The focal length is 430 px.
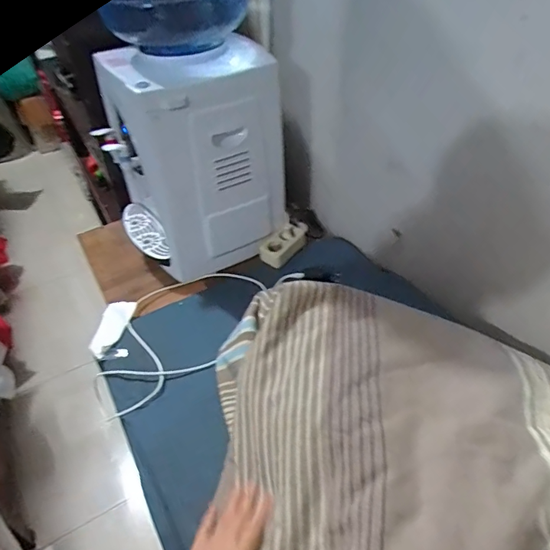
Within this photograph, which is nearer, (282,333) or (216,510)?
(216,510)

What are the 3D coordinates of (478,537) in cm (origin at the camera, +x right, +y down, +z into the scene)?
(20.3, 26.2, 42.7)

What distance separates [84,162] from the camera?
1.790 meters

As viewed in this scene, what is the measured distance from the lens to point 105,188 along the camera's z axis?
1.912m

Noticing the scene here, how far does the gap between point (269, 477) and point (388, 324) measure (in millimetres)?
289

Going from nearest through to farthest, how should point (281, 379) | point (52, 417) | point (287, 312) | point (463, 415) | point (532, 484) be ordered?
1. point (532, 484)
2. point (463, 415)
3. point (281, 379)
4. point (287, 312)
5. point (52, 417)

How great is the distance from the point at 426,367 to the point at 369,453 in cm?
16.4

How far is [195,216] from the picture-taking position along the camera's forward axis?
89.2 cm

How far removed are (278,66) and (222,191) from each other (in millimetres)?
257

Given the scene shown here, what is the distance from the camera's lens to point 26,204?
2.472 meters

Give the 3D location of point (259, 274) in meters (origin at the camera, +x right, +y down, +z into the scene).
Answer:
(-0.036, -0.002, 1.018)

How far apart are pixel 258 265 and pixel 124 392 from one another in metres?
0.411

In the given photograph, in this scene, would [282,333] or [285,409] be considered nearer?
[285,409]

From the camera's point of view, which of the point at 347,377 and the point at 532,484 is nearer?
the point at 532,484

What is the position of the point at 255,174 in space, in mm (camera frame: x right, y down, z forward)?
(-40, -208, 887)

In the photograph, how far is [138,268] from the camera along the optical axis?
3.347ft

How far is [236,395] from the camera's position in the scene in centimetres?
67.4

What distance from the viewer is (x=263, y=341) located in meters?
0.654

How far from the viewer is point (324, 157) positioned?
1.035 metres

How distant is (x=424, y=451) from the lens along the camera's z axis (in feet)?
1.667

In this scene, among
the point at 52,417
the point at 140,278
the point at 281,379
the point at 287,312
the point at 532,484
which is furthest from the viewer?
the point at 52,417

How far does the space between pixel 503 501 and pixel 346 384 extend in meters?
0.211

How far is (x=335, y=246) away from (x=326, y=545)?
0.657 m
